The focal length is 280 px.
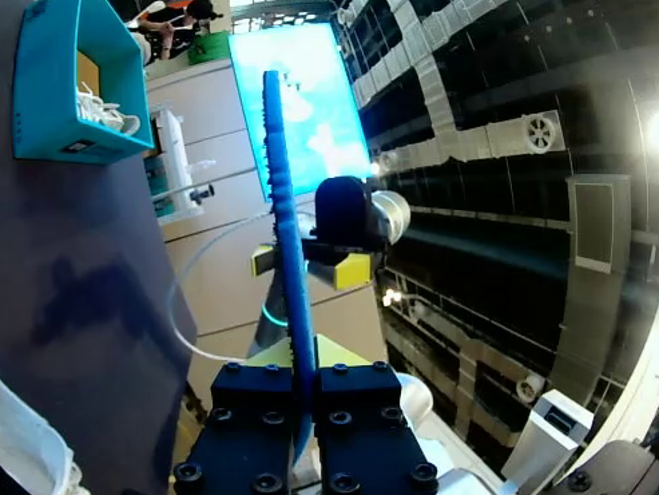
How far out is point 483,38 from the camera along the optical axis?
331.6 centimetres

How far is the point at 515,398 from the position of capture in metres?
4.442

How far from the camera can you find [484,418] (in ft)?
16.848

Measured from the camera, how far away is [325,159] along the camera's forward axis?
1533mm

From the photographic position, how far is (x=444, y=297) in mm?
6426

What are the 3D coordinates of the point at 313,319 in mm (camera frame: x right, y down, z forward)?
(-127, 591, 2281)

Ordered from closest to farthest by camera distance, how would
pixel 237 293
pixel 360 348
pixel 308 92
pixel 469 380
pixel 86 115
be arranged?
pixel 86 115 < pixel 308 92 < pixel 237 293 < pixel 360 348 < pixel 469 380

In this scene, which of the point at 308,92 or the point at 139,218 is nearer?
the point at 139,218

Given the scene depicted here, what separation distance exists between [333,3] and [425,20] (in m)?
3.449

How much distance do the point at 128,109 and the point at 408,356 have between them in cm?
821.6

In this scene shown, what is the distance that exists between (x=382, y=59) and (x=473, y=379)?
7860 millimetres

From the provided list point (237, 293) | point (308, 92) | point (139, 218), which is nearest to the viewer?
point (139, 218)

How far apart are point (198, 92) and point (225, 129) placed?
457 mm

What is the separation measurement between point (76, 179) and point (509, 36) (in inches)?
209.65

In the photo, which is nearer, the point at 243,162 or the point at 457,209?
the point at 243,162

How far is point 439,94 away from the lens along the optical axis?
4.745m

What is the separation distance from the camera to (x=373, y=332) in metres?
2.438

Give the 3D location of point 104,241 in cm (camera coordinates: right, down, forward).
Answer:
(-48.6, -0.4, 47.3)

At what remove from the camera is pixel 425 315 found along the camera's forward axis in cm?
694.4

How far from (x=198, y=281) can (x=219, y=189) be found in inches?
29.98

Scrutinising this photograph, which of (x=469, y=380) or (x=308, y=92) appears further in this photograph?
(x=469, y=380)

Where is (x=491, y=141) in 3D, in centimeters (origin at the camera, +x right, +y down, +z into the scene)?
(291.4, -181.5, 417.7)

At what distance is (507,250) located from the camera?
4.693 metres
